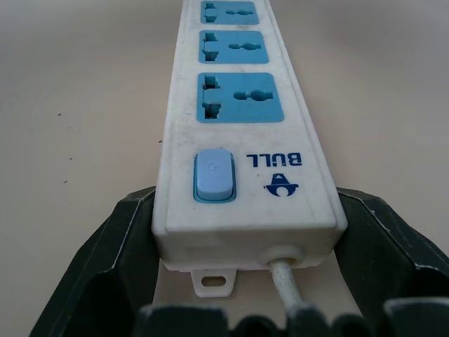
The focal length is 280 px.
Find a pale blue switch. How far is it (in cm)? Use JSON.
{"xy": [214, 179], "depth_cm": 7.8}
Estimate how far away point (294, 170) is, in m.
0.084
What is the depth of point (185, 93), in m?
0.108
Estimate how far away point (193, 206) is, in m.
0.076
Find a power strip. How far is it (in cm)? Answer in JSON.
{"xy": [247, 196], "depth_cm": 7.8}
